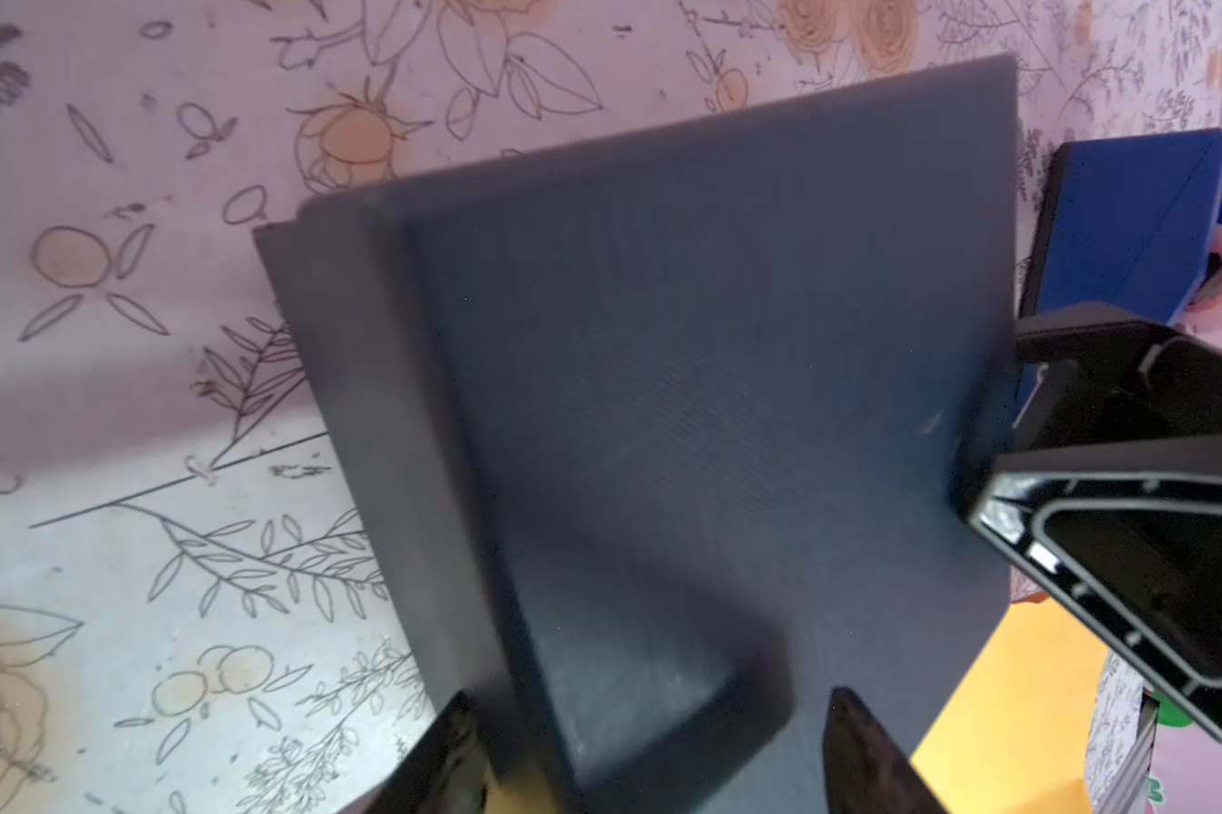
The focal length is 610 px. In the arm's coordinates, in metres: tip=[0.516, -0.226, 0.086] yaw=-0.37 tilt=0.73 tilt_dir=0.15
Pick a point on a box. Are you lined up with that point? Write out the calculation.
Box: pixel (710, 363)
Going straight down, the gripper lands at: (654, 725)
Gap right in the picture ≈ 0.003 m
Gap up in the picture ≈ 0.054 m
Picture right, in the arm's axes = (cos(yaw), sin(yaw)) = (cos(-0.37), sin(-0.37)) = (0.932, -0.362)
Picture up, in the arm's axes = (-sin(yaw), cos(yaw)) = (0.362, 0.932)
Move = gap right × picture right + gap up × picture up = 0.003 × (0.932, -0.362) + 0.054 × (0.362, 0.932) = (0.022, 0.049) m
New position = tip + move = (0.516, -0.226) + (0.022, 0.049) = (0.538, -0.177) m
Length of the move = √(0.022² + 0.049²) = 0.054 m
Lined up (within 0.02 m)? 0.054 ≥ 0.02, so no
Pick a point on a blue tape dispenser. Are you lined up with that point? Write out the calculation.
Blue tape dispenser: pixel (1140, 221)
Going straight down, the gripper lands at: (654, 725)
Gap right in the picture ≈ 0.298 m
Gap up in the picture ≈ 0.090 m
Picture right, in the arm's axes = (cos(yaw), sin(yaw)) = (cos(-0.37), sin(-0.37)) = (0.932, -0.362)
Picture up, in the arm's axes = (-sin(yaw), cos(yaw)) = (0.362, 0.932)
Move = gap right × picture right + gap up × picture up = 0.298 × (0.932, -0.362) + 0.090 × (0.362, 0.932) = (0.310, -0.024) m
New position = tip + move = (0.516, -0.226) + (0.310, -0.024) = (0.826, -0.250) m
Length of the move = √(0.310² + (-0.024)²) = 0.311 m
Lined up (within 0.02 m)? 0.311 ≥ 0.02, so no
